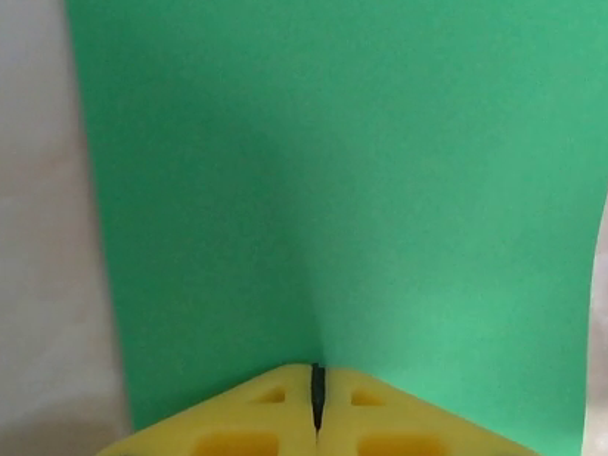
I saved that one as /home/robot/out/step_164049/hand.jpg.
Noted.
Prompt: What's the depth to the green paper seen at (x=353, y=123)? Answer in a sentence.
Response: I'd say 8.5cm.

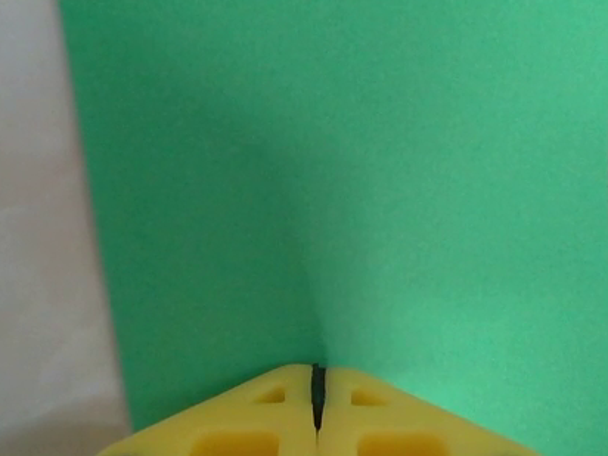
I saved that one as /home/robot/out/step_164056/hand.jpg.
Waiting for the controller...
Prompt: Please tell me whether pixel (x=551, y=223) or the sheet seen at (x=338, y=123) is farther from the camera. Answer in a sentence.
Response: Pixel (x=551, y=223) lies farther out.

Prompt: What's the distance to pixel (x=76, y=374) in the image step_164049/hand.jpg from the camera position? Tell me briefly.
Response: Somewhere near 7.8cm.

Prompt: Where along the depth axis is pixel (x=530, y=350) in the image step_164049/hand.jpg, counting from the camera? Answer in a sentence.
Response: The camera is 12.1cm from pixel (x=530, y=350) in the image step_164049/hand.jpg.

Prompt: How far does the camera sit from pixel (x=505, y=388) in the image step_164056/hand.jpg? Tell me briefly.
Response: About 11.6cm from the camera.

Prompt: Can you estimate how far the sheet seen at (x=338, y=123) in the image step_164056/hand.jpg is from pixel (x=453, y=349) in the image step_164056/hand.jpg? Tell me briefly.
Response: Around 4.9cm, point to point.

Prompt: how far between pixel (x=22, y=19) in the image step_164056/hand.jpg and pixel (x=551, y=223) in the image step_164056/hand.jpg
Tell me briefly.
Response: About 9.4cm apart.

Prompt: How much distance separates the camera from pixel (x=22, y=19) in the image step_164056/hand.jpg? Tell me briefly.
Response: Somewhere near 6.4cm.

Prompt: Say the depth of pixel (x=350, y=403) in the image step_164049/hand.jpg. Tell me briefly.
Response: Approximately 8.0cm.

